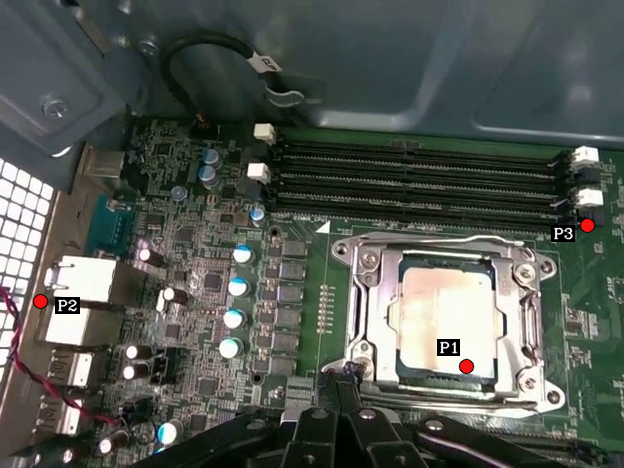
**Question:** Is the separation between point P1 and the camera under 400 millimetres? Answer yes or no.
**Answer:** yes

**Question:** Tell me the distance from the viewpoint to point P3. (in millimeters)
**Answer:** roughly 167 millimetres

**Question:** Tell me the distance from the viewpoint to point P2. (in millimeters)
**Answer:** roughly 149 millimetres

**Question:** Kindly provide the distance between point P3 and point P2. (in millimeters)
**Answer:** roughly 229 millimetres

